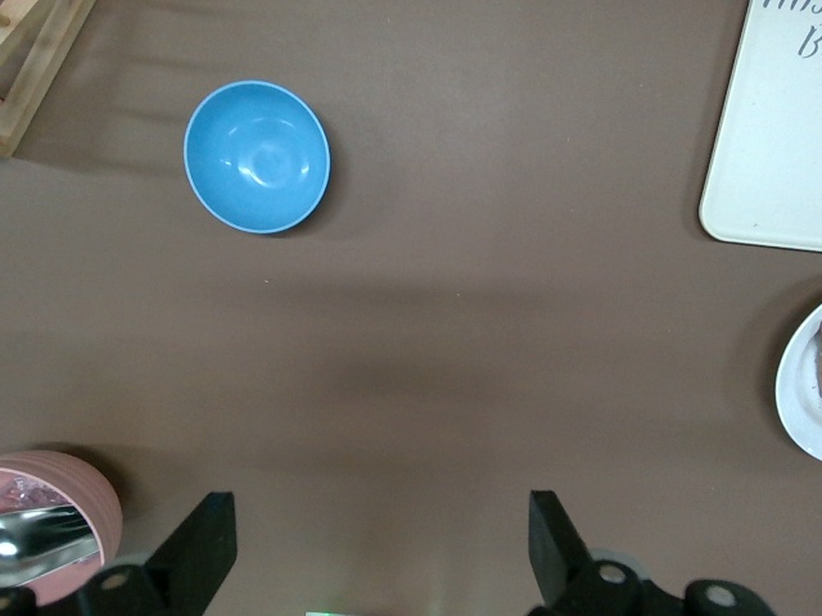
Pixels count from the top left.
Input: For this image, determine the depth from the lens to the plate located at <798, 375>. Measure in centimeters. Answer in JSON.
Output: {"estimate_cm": 53.6}
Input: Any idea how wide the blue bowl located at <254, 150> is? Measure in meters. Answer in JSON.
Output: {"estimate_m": 0.131}
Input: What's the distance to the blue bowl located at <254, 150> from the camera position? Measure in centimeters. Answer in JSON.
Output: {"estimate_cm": 48.5}
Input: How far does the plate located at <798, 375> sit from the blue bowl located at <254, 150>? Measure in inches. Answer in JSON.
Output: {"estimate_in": 24.4}
